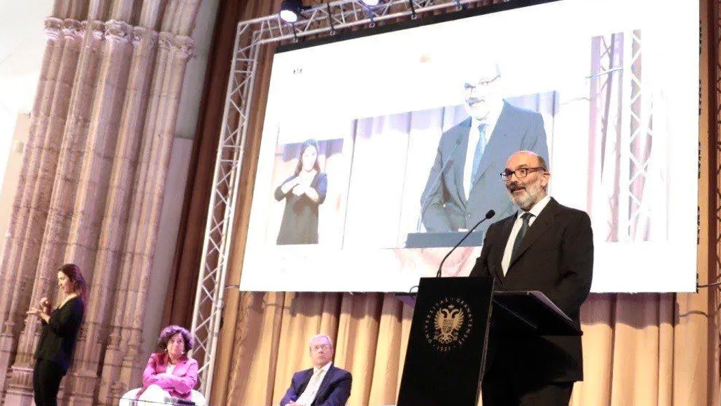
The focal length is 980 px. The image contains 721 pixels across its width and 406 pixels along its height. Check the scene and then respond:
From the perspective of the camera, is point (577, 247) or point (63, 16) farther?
point (63, 16)

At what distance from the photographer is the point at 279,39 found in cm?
880

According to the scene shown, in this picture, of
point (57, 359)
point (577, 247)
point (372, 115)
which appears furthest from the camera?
point (372, 115)

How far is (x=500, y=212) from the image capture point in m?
6.77

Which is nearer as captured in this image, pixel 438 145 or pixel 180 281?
pixel 438 145

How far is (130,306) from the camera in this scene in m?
8.59

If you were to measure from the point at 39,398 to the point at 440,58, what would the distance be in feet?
12.2

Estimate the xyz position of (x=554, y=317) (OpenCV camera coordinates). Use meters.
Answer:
(0.54, 0.32, 2.76)

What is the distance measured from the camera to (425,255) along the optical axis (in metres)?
7.09

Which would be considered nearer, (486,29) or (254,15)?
(486,29)

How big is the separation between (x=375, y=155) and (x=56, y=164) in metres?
3.06

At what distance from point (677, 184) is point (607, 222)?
51 centimetres

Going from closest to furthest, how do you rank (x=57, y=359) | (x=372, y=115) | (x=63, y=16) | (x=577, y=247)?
1. (x=577, y=247)
2. (x=57, y=359)
3. (x=372, y=115)
4. (x=63, y=16)

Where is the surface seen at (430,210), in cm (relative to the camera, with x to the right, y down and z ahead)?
(51, 5, 719)

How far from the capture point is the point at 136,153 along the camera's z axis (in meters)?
8.97

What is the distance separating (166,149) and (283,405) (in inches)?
132

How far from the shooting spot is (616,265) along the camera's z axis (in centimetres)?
621

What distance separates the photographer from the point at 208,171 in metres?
9.15

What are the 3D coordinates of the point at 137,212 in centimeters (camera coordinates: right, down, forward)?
(-199, 8, 881)

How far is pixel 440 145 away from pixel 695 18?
2.03m

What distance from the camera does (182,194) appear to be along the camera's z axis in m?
9.28

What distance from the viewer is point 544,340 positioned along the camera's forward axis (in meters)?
2.91

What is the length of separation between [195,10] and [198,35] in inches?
16.8
